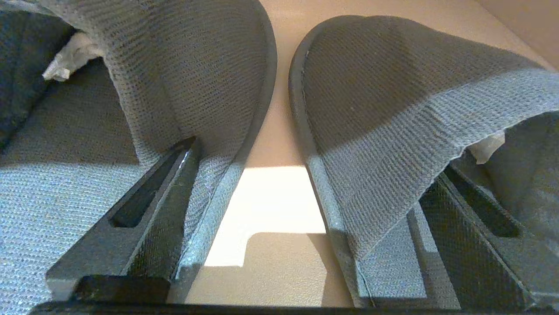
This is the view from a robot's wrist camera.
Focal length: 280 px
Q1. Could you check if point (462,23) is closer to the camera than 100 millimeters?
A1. no

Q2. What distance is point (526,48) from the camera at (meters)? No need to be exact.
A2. 0.31 meters

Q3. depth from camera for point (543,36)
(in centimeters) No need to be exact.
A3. 30 centimeters

